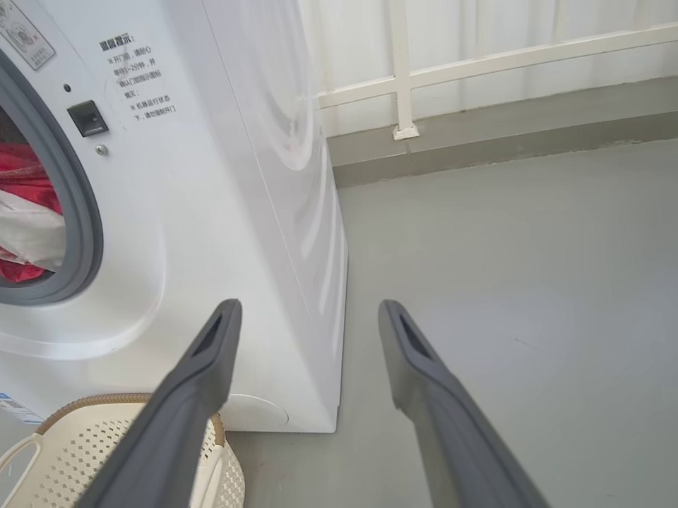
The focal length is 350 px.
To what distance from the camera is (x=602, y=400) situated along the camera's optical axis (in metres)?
0.462

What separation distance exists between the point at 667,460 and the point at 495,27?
3.471 ft

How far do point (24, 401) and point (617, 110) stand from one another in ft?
4.761

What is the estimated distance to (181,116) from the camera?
206mm

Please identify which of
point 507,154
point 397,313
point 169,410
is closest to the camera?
point 169,410

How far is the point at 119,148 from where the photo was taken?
0.235 m

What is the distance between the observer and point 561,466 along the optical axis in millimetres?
406

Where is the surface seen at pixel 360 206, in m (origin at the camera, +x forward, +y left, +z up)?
(0.993, -0.056, 0.131)

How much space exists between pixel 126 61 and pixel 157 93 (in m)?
0.022

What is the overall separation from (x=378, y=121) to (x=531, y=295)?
0.796 m

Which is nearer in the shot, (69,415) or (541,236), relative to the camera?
(69,415)

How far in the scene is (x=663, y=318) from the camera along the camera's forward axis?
0.540 m

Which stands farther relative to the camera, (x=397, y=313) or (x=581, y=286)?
(x=581, y=286)

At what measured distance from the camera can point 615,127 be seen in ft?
3.130

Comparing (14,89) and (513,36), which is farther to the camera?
(513,36)

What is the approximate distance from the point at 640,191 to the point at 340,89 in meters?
0.789

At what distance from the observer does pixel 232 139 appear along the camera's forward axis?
0.777 feet

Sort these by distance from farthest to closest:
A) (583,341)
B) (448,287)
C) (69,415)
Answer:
(448,287)
(583,341)
(69,415)

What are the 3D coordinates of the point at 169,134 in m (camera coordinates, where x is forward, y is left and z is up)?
(0.212, 0.107, 0.076)

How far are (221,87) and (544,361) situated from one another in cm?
54.5

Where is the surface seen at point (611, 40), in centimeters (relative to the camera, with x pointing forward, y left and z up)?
(101.6, -72.7, 57.2)

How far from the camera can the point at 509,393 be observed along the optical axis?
48.9 cm

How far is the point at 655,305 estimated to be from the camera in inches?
22.14
